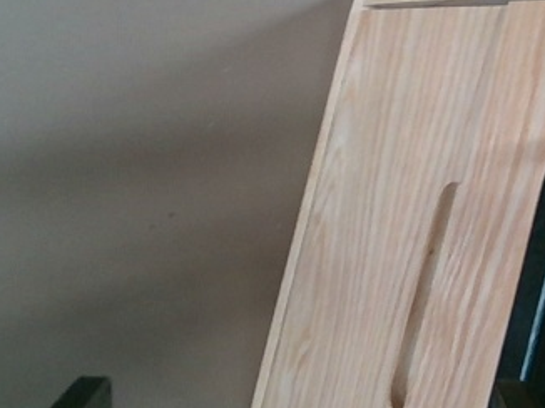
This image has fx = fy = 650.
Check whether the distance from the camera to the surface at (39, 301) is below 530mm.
yes
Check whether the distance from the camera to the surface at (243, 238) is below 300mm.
no
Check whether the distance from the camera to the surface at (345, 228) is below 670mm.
yes
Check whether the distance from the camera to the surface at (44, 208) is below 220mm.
no
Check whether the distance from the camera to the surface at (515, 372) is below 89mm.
no
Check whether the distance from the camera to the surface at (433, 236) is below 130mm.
no
